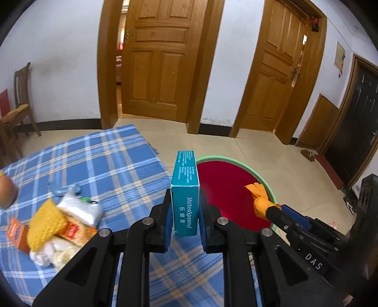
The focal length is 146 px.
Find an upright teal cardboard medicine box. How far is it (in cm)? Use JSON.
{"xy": [185, 192], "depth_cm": 9.8}
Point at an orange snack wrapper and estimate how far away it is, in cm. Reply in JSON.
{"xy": [73, 232], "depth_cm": 13.4}
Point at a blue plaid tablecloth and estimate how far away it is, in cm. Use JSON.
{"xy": [106, 165], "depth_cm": 27.0}
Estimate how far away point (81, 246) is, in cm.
12.7
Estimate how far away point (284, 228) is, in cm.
12.1
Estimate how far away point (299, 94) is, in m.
1.32
